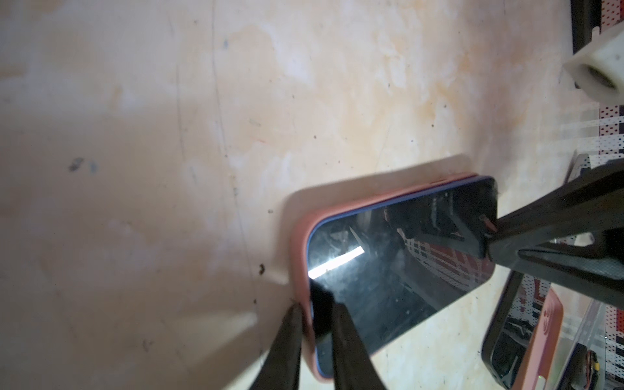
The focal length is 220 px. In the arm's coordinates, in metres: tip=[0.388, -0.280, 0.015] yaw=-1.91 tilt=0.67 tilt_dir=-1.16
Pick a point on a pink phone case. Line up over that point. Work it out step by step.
Pink phone case: pixel (310, 220)
Going straight down, the gripper lands at: (315, 319)
Error right in the picture ≈ -0.003 m
Error up in the picture ≈ 0.040 m
Picture right, in the arm's axes = (cos(yaw), sin(yaw)) = (cos(-1.91), sin(-1.91)) = (-0.333, -0.943)
Picture up, in the arm's axes = (-sin(yaw), cos(yaw)) = (0.943, -0.333)
Move = error right × picture right + error up × picture up = -0.003 × (-0.333, -0.943) + 0.040 × (0.943, -0.333) = (0.039, -0.010) m
Target = tip + move = (0.388, -0.280) + (0.039, -0.010) = (0.427, -0.290) m
Length of the move = √(0.039² + (-0.010)²) = 0.040 m
Lined up before the move (within 0.02 m)? 0.040 ≥ 0.02, so no
